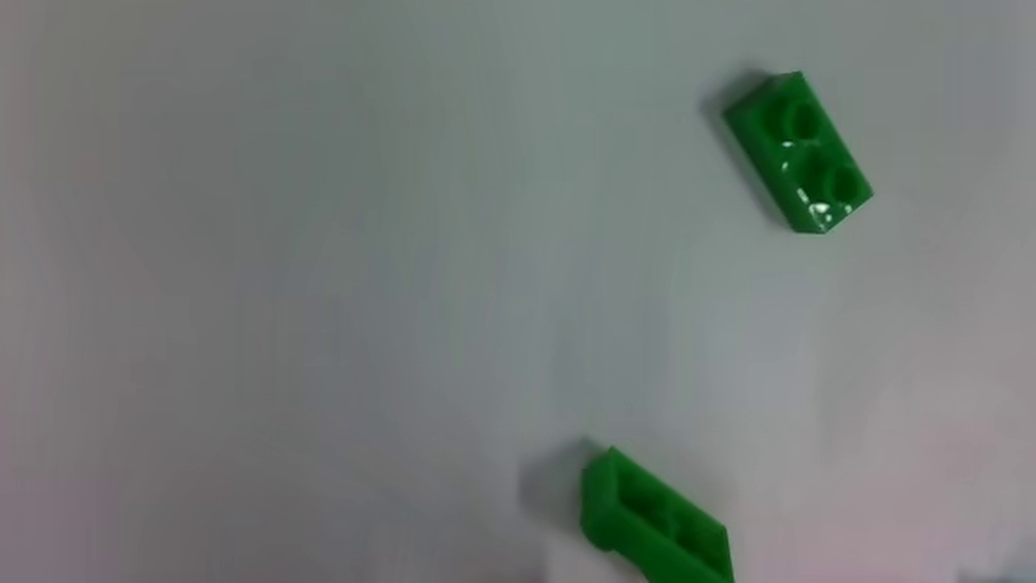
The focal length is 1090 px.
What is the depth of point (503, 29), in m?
0.215
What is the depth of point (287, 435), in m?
0.202
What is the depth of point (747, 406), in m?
0.229
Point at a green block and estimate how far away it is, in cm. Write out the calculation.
Location: (779, 122)
Endpoints: (758, 88), (839, 220)
Span in the image = √((839 − 758)² + (220 − 88)²) = 155 px
Physical span ≈ 3.2 cm
Depth = focal length × physical span / span in the image = 1090 × 3.2 / 155 = 22.5 cm
